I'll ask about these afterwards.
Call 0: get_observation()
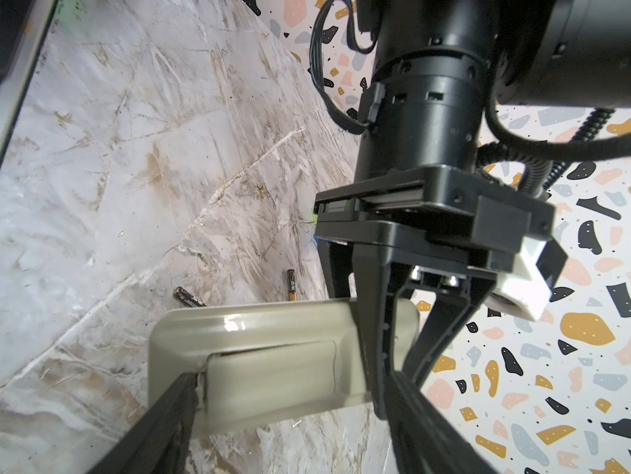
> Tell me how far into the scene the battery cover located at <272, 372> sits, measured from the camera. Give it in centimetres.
It's 11.2 centimetres away.
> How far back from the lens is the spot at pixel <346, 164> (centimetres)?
Somewhere near 64.5 centimetres.
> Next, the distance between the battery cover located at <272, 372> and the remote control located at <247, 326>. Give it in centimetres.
Close to 2.2 centimetres.
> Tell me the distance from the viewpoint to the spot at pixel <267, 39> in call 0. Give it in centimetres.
The camera is 48.9 centimetres from the spot at pixel <267, 39> in call 0.
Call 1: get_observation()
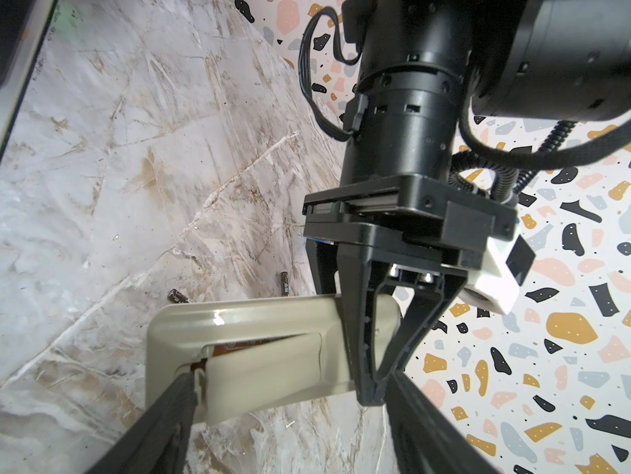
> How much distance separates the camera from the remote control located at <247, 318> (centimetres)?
11.3 centimetres, roughly.
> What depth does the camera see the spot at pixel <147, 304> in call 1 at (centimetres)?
Roughly 23.1 centimetres.
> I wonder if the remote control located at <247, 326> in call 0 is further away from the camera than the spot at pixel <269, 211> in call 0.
nope
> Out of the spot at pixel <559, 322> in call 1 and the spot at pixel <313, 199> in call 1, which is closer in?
That would be the spot at pixel <313, 199> in call 1.
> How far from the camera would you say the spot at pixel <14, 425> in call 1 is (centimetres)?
It's roughly 15.2 centimetres from the lens.
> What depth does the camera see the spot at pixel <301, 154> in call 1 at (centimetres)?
Roughly 52.1 centimetres.
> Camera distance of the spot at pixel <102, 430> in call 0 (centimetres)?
It's about 18.2 centimetres away.
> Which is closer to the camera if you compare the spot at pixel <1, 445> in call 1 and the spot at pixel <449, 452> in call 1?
Pretty sure it's the spot at pixel <449, 452> in call 1.
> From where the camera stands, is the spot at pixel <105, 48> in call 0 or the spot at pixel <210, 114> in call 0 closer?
The spot at pixel <105, 48> in call 0 is nearer.
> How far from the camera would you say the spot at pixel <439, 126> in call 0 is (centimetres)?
About 11.6 centimetres.
